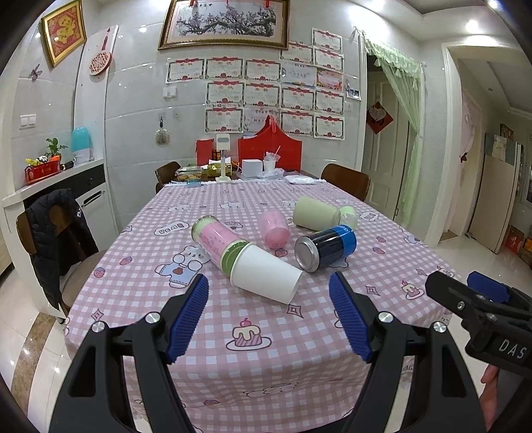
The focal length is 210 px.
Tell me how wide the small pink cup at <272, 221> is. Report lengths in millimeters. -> 57 millimeters
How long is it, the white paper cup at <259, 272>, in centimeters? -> 9.2 centimeters
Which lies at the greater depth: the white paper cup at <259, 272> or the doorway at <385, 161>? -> The doorway
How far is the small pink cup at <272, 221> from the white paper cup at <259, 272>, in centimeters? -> 17.1 centimeters
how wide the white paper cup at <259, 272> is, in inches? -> 2.3 inches
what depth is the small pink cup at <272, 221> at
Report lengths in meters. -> 0.426 meters
